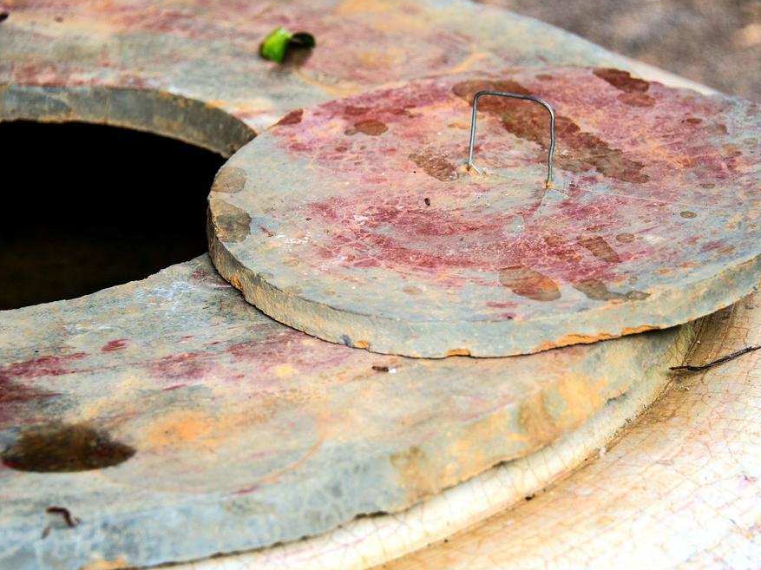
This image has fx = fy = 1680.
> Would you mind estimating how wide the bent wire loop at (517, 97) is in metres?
Around 0.07 meters
